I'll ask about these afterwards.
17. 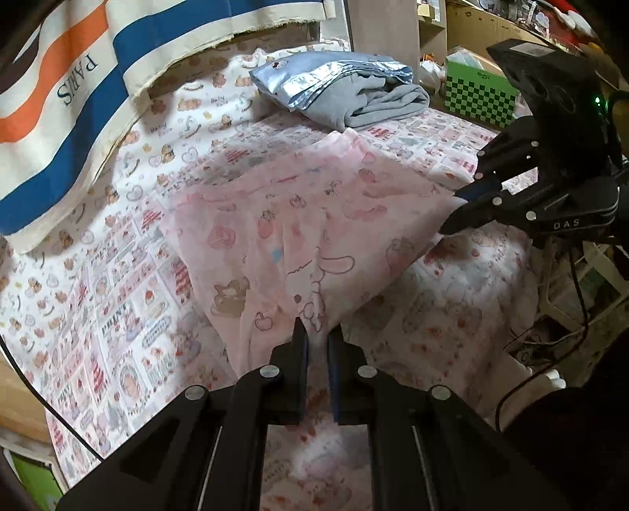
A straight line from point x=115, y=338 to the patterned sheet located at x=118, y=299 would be 54 millimeters long.
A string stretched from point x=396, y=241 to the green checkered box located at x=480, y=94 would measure 522 millimeters.
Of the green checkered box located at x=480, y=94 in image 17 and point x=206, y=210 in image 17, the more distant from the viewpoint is the green checkered box located at x=480, y=94 in image 17.
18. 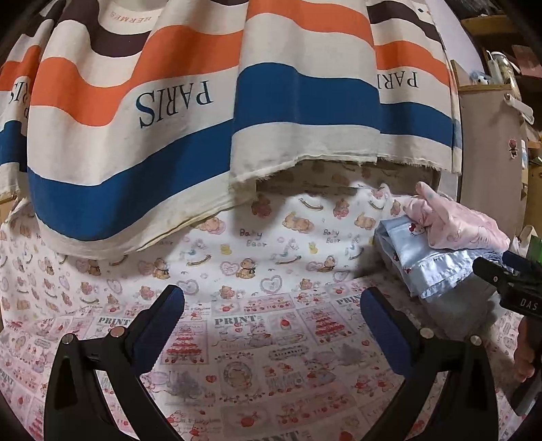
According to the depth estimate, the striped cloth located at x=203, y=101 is 225 millimeters from the camera.
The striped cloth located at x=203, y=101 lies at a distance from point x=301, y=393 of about 339 millimeters.
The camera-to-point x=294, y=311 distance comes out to 266 millimeters.
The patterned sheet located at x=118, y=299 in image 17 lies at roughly 222 millimeters from the camera.
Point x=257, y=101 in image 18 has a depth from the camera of 168 millimeters.
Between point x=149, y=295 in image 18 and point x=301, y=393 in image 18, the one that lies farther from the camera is point x=149, y=295 in image 18.
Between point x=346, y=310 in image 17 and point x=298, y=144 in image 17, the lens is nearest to point x=346, y=310 in image 17.
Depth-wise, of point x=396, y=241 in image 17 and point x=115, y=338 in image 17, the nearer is point x=396, y=241 in image 17.
